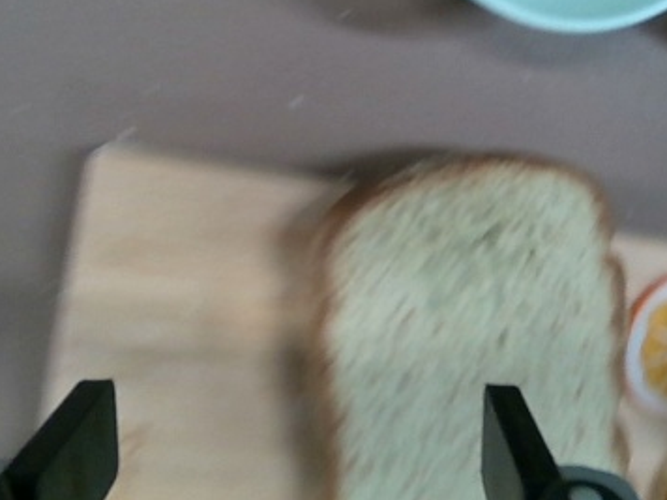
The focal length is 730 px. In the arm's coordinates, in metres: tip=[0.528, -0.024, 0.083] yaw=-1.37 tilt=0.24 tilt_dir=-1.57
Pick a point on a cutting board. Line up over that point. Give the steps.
Cutting board: pixel (184, 291)
Going straight down, the gripper lands at: (262, 292)
Offset right in the image ≈ -0.025 m
Offset up in the image ≈ 0.003 m
Image right, in the arm's axes = (cos(yaw), sin(yaw)) = (cos(-1.37), sin(-1.37)) = (0.199, -0.980)
Image up, in the arm's axes = (-sin(yaw), cos(yaw)) = (0.980, 0.199)
Move = offset right × image right + offset up × image up = -0.025 × (0.199, -0.980) + 0.003 × (0.980, 0.199) = (-0.002, 0.025) m
Goal = tip + move = (0.528, -0.024) + (-0.002, 0.025) = (0.526, 0.001) m
Distance to move = √((-0.002)² + 0.025²) = 0.025 m
Lined up already (within 0.02 m)? 0.025 ≥ 0.02, so no
